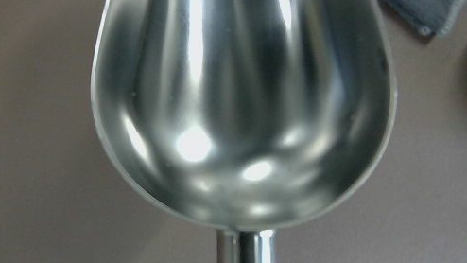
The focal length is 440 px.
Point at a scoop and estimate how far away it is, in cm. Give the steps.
Location: (242, 82)
Opposite edges: (105, 146), (384, 146)
Apparent span = 384 − 105 = 279 px
Real span ≈ 8.9 cm
Distance from the camera = focal length × real span ÷ apparent span = 440 × 8.9 ÷ 279 = 14.0 cm
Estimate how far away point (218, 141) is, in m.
0.133
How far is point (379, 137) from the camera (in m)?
0.140
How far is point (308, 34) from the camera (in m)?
0.141
